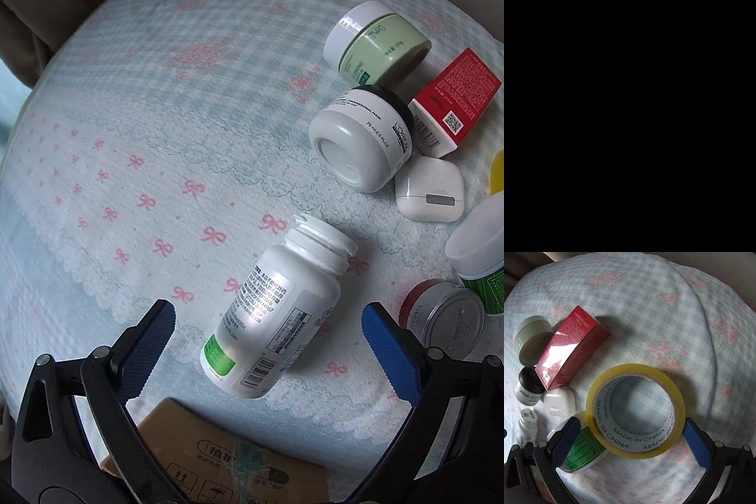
**Question:** How far is the white pill bottle located at (274, 314) from where the picture was taken?
**Answer:** Roughly 0.11 m

**Question:** Identify the one closer to the camera: point (99, 69) or the small metal-lidded tin located at (446, 318).
**Answer:** The small metal-lidded tin located at (446, 318)

**Question:** Is the white earbud case located at (430, 190) more distant from the camera than 0.068 m? True or false?
**Answer:** True

**Question:** Can you tell how far point (253, 119) is from the camera?
**Answer:** Roughly 0.15 m

**Question:** Quick one: depth of point (230, 37)?
**Answer:** Roughly 0.15 m

**Question:** Depth reading at point (170, 261)?
**Answer:** Roughly 0.16 m

**Question:** I want the one farther from the camera, point (171, 200) or point (449, 353).
**Answer:** Point (171, 200)

**Question:** how far away is point (454, 219) from the camera in this shot
**Answer:** Roughly 0.12 m

